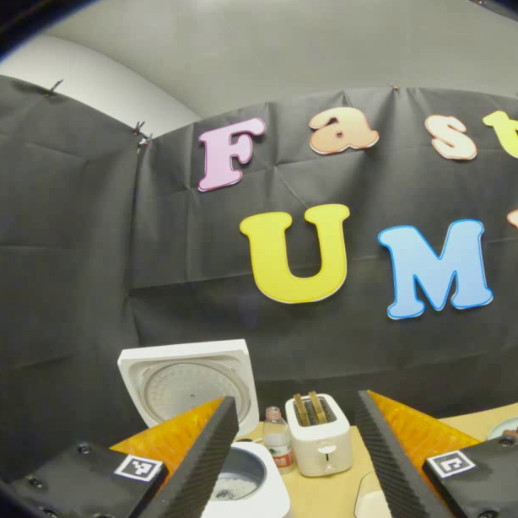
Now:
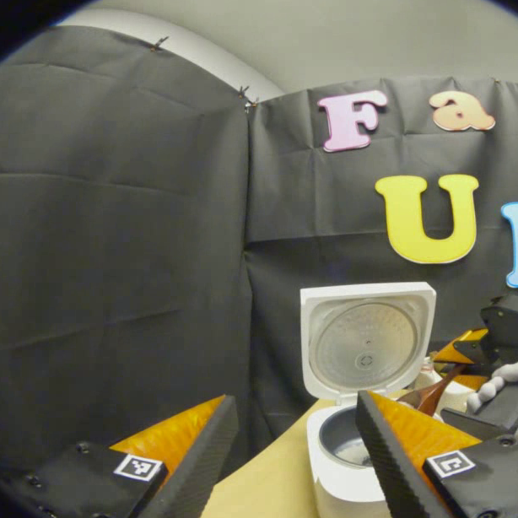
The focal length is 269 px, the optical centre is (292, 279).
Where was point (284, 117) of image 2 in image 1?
[168, 156]
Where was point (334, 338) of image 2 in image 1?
[157, 394]
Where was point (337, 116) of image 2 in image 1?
[214, 151]
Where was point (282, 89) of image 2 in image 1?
[198, 115]
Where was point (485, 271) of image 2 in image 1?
[363, 304]
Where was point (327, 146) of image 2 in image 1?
[201, 185]
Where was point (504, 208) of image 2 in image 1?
[382, 235]
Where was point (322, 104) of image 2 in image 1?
[203, 139]
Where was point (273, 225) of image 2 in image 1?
[151, 272]
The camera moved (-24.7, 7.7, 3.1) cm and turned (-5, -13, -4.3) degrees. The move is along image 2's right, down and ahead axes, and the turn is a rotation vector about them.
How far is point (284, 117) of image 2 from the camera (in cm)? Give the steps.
Match in image 1: (168, 156)
Lens distortion: too large to triangulate
Depth ≈ 104.5 cm
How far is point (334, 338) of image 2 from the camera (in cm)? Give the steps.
Match in image 1: (157, 394)
Lens distortion: too large to triangulate
Depth ≈ 47.7 cm
